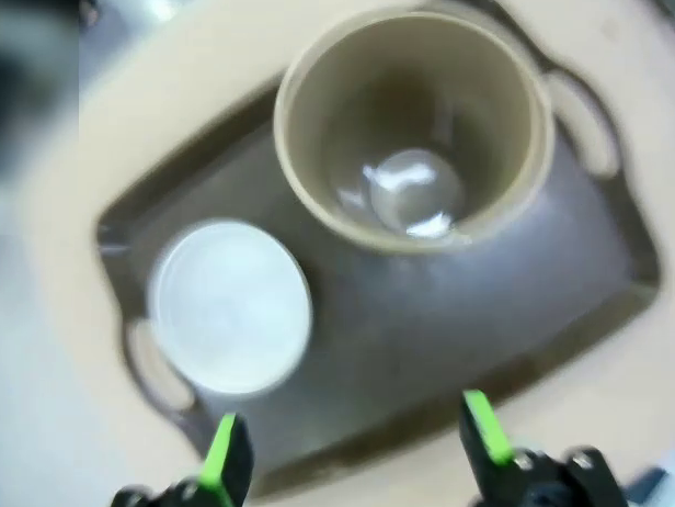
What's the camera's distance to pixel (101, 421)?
12.2 inches.
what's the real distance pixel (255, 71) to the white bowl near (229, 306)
7.3 inches.
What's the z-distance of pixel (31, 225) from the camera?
12.6 inches.
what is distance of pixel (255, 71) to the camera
11.6 inches.
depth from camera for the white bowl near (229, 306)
11.2 inches.
